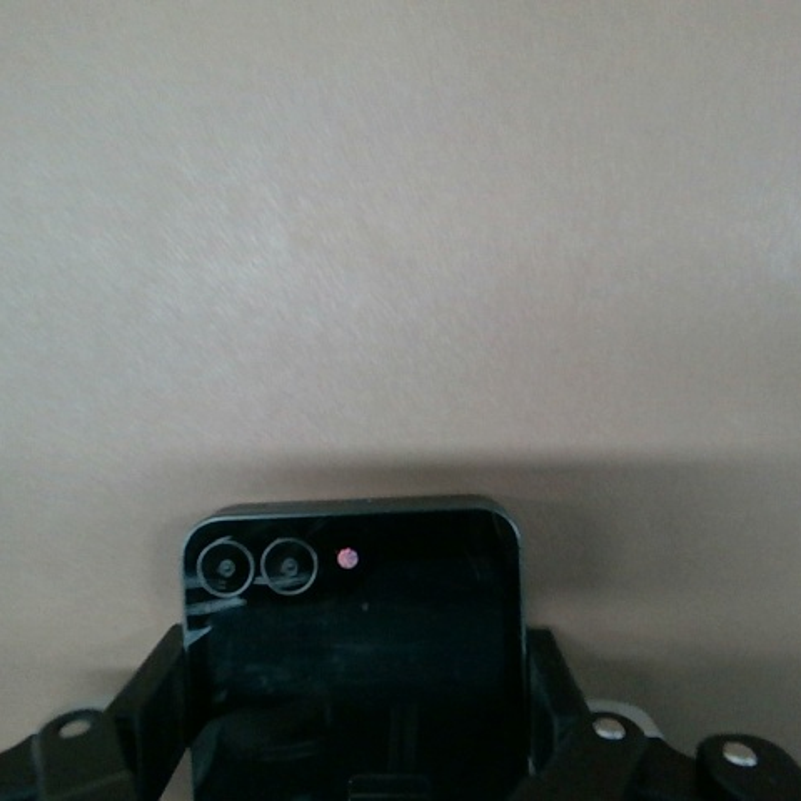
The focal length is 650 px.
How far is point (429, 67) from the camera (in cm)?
14.7
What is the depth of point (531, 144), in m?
0.147
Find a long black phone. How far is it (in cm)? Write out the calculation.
Position in the image: (357, 649)
Edges: (189, 659), (525, 647)
Size in the image = sqrt((525 - 189)^2 + (659 - 647)^2) = 336 px
Physical size: about 6.8 cm
Depth = focal length * physical size / size in the image = 650 * 6.8 / 336 = 13.2 cm
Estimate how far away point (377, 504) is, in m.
0.136
